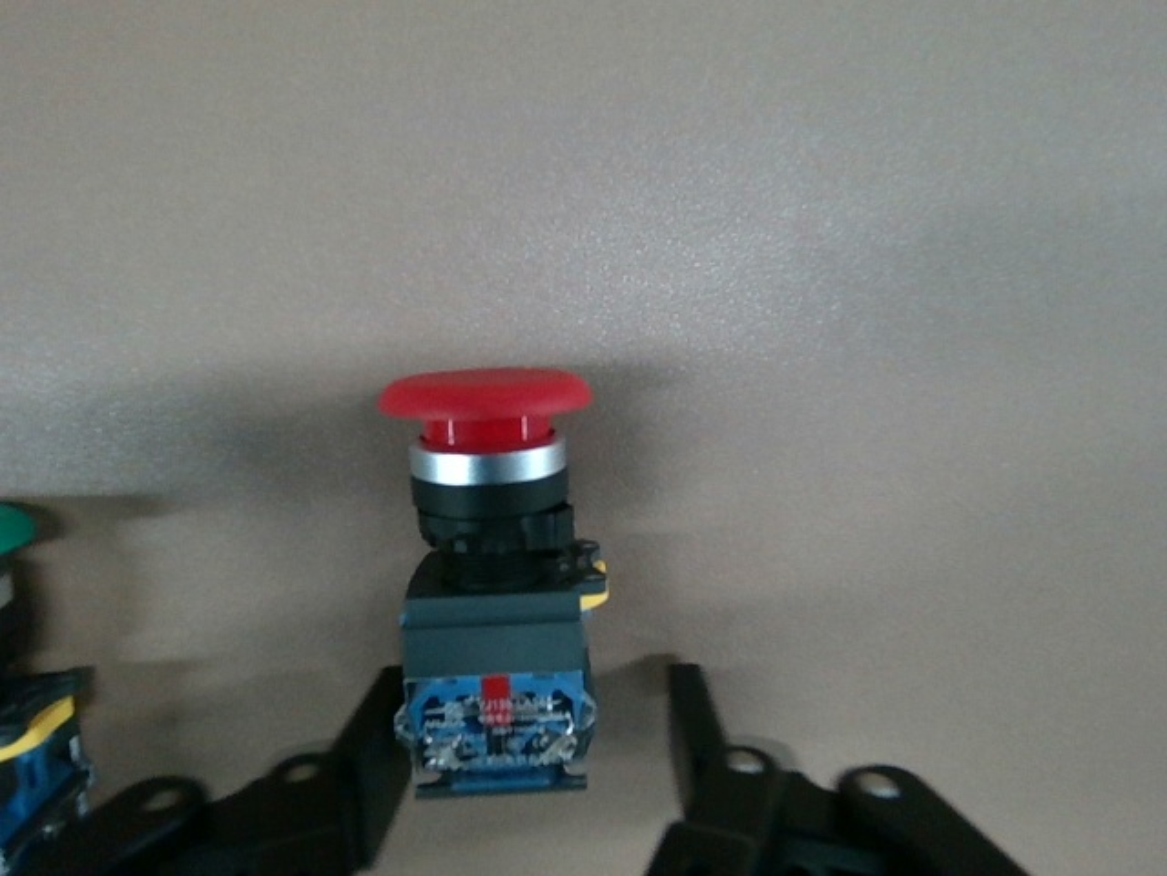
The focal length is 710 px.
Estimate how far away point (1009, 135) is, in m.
0.152
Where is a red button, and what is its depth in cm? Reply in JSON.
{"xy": [480, 409], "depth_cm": 12.9}
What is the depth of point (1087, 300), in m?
0.158
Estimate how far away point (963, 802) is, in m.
0.171
